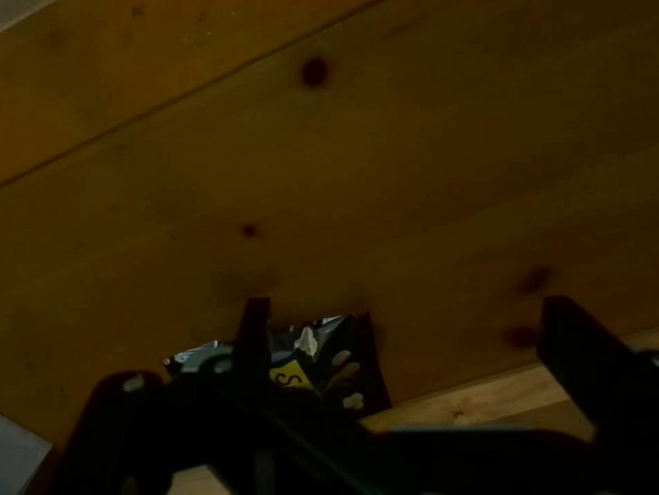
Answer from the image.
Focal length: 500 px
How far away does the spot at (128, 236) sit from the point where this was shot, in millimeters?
I'd say 371 millimeters.
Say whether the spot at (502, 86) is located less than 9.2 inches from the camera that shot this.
no
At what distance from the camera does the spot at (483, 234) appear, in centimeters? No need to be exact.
36 centimeters from the camera.
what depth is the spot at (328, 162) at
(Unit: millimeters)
342 millimeters.
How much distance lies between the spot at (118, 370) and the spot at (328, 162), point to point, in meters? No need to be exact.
Somewhere around 0.26 meters.
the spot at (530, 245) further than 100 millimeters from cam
yes
